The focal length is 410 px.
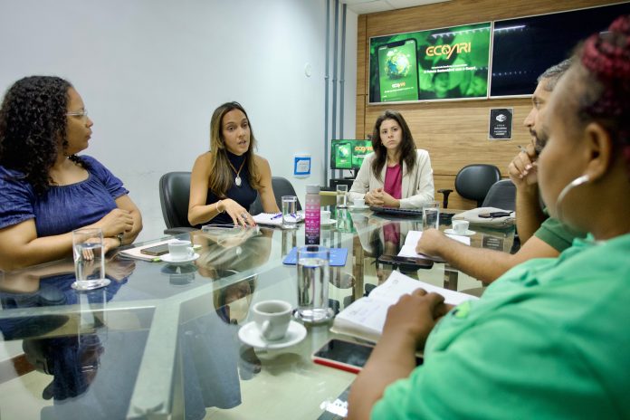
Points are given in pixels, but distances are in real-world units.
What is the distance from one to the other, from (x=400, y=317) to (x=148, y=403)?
0.45m

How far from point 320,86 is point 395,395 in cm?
465

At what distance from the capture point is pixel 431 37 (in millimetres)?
4855

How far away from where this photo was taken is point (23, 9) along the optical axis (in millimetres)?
2260

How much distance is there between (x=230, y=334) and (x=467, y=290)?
65 cm

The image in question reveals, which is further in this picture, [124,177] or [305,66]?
[305,66]

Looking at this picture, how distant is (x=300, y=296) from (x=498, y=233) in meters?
1.30

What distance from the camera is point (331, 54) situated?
4988 millimetres

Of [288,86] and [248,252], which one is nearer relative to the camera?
[248,252]

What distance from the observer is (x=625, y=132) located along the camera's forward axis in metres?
0.44

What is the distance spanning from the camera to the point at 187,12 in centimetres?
319

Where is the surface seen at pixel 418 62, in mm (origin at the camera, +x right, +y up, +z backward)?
(1243, 1775, -4941)

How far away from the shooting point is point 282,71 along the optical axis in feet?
14.0

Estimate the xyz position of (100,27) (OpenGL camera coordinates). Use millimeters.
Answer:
(-1360, 1159, -2617)

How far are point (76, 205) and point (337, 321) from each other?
1376mm

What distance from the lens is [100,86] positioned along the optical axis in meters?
2.65

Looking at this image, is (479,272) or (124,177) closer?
(479,272)

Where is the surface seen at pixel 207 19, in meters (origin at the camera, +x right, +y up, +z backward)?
(-0.88, 1.56, -3.37)

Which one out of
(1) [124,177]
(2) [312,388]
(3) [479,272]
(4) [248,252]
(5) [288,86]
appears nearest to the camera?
(2) [312,388]

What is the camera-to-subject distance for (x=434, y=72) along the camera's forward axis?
16.0 ft

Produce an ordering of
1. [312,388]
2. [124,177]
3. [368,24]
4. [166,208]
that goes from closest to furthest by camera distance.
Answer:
[312,388]
[166,208]
[124,177]
[368,24]

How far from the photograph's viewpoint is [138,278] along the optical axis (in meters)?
1.26

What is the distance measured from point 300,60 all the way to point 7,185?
3.48 metres
